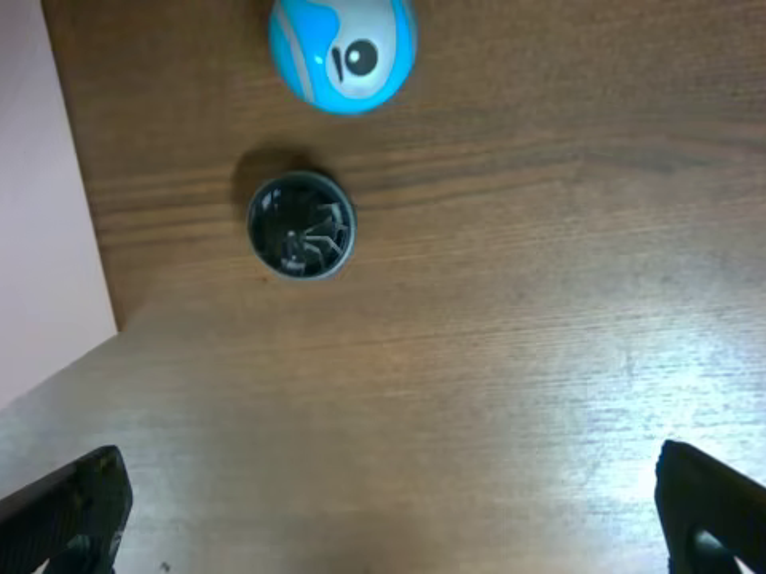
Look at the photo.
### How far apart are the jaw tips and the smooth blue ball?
15.6 cm.

